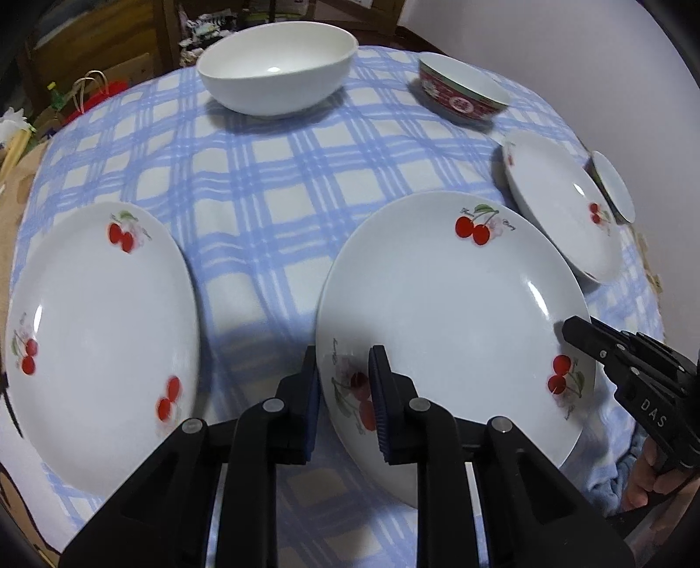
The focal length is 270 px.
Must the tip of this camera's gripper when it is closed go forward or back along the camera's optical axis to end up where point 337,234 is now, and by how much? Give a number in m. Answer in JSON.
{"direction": "forward", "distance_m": 0.034}

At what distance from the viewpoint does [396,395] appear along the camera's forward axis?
8.4 centimetres

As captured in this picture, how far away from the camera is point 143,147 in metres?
0.169

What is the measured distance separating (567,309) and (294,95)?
251 millimetres

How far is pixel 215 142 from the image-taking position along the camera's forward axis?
7.05 inches

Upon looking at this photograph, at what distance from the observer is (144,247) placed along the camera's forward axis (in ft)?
0.448

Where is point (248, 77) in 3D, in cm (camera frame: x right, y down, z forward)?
(-6.6, -13.9, 13.2)

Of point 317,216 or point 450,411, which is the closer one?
point 450,411

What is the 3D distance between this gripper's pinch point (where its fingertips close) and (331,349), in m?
0.018

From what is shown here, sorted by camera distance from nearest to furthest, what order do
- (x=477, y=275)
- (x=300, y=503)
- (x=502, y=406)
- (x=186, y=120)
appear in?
(x=300, y=503) < (x=502, y=406) < (x=477, y=275) < (x=186, y=120)

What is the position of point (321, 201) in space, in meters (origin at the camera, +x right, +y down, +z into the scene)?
(-0.017, -0.055, 0.171)

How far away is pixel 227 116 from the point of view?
0.631 feet

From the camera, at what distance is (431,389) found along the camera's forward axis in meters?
0.133

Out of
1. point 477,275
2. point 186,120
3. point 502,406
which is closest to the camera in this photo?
point 502,406

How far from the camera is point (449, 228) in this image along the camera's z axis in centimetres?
16.0

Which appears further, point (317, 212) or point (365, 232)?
point (317, 212)

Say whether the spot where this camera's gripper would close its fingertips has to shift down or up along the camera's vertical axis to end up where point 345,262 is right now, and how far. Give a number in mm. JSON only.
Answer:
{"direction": "up", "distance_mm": 46}

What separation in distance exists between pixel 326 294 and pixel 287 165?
0.369 feet

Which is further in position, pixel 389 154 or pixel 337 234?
pixel 389 154

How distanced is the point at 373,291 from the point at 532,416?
133 millimetres

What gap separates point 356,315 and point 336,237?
0.055 meters

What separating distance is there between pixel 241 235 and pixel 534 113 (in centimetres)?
46.8

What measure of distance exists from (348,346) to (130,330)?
0.436 feet

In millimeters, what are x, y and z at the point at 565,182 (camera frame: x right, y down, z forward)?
(264, -123, 227)

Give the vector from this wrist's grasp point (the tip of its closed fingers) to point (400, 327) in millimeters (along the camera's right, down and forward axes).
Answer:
(29, -12, 13)

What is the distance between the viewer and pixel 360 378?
12.1cm

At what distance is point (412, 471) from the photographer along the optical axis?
0.103m
